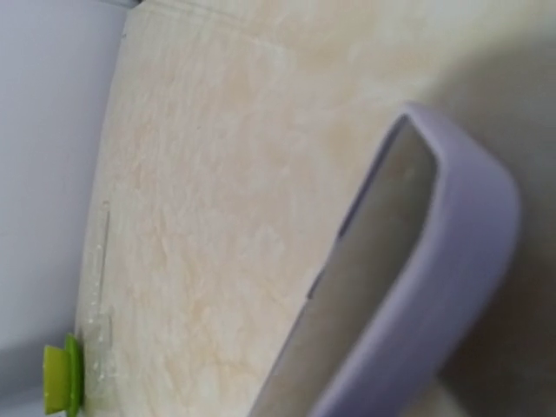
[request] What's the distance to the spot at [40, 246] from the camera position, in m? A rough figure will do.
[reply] around 0.73 m
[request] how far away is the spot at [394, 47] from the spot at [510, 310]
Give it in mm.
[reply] around 84 mm
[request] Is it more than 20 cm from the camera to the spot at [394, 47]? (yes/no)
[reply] no
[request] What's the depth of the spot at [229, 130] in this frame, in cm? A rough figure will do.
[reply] around 23 cm
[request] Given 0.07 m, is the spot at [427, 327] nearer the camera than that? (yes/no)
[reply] no
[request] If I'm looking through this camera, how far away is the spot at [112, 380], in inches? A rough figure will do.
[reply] around 17 in
